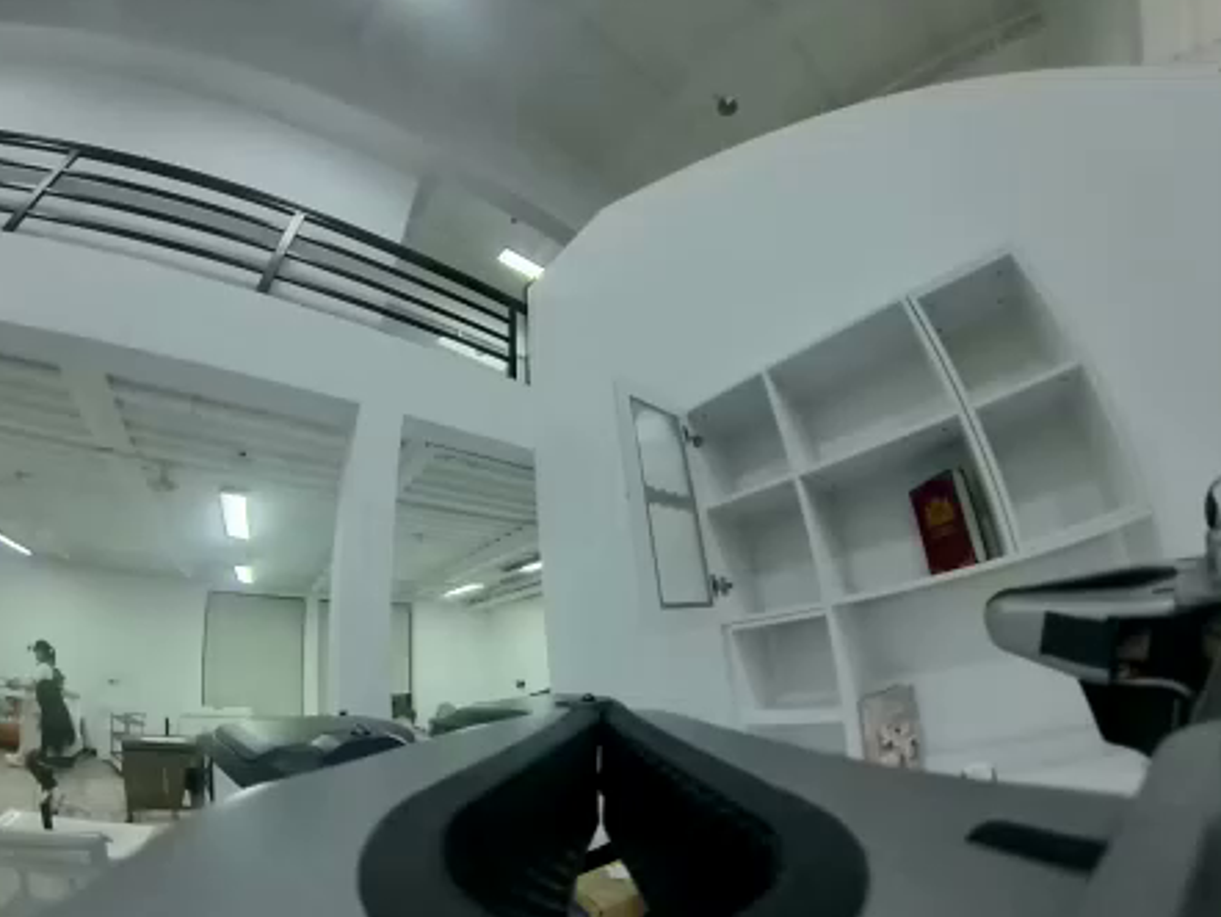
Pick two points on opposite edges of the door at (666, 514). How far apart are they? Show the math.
Actual span ≈ 57.8 cm
Endpoints: (646, 397), (683, 610)
Span in the image = √((683 − 646)² + (610 − 397)²) = 216 px
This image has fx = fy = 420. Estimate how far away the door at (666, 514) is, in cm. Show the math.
Depth = focal length × actual span ÷ span in the image = 420 × 57.8 ÷ 216 = 112.4 cm
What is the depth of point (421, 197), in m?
3.598
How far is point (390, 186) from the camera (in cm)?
273.6
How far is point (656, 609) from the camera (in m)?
0.895
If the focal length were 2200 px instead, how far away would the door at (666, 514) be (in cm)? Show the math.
Depth = focal length × actual span ÷ span in the image = 2200 × 57.8 ÷ 216 = 588.7 cm
